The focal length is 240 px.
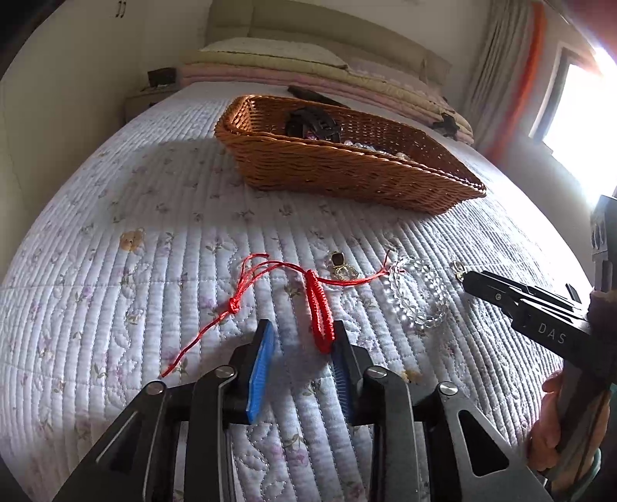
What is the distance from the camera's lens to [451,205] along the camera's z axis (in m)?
0.231

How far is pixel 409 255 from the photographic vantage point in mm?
192

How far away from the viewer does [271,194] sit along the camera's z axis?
0.205 m

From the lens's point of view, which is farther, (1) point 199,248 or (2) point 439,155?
(2) point 439,155

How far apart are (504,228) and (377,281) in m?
0.365

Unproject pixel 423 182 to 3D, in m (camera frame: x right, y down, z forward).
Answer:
(0.110, -0.075, 0.190)

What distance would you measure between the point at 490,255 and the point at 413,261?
151mm

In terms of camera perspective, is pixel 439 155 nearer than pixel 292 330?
No

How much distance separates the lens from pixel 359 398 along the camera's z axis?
66mm

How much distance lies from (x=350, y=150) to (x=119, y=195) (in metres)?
0.210

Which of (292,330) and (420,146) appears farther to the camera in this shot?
(420,146)

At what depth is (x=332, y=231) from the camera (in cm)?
18.9

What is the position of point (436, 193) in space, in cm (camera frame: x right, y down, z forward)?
(13.6, -7.2, 20.8)

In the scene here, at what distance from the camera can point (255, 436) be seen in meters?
0.086

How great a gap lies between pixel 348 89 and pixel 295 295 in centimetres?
116.5

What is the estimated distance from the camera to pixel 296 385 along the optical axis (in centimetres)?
10.6

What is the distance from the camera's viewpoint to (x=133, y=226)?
0.148m

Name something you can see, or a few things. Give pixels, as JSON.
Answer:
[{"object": "red braided cord bracelet", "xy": [320, 317]}]
